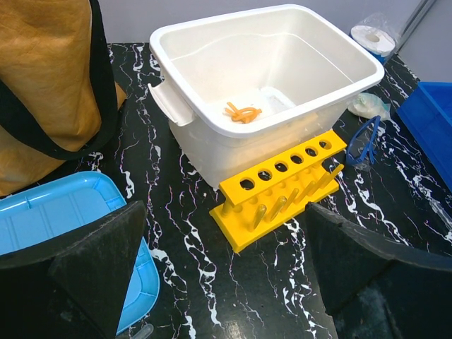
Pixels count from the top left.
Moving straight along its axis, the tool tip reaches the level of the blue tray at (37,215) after 124 millimeters.
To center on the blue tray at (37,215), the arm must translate left.
